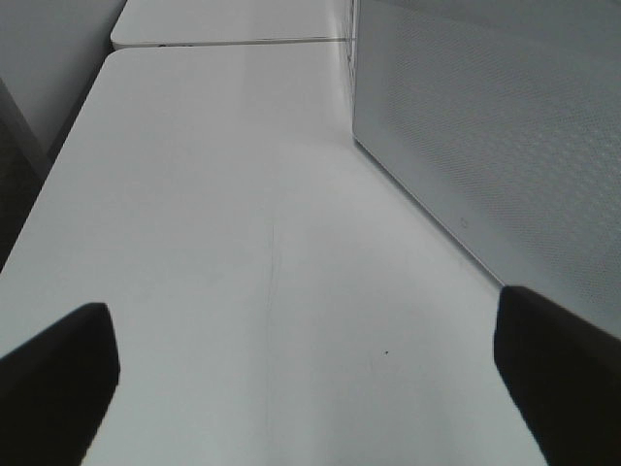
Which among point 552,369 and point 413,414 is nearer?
point 552,369

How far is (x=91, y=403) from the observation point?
4.26 inches

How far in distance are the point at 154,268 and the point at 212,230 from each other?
0.212ft

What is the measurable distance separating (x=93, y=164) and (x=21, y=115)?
0.338ft

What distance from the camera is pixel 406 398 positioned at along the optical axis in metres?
0.359

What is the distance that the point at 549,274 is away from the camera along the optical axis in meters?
0.355

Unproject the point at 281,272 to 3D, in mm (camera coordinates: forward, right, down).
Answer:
(437, -25, 55)

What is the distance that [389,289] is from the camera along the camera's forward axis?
0.420 meters

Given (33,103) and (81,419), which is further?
(33,103)

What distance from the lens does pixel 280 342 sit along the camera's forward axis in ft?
1.286

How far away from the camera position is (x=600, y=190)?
0.289m

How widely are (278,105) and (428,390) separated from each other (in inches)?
14.93

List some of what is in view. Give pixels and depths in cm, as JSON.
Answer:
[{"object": "microwave door", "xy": [504, 146], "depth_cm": 34.3}]

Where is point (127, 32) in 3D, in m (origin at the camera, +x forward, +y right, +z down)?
(0.728, -0.273, -0.270)

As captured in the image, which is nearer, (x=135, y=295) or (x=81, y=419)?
(x=81, y=419)

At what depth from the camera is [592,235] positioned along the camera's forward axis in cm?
30.7

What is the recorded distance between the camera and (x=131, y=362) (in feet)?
1.268

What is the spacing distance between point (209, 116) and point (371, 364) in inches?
14.21
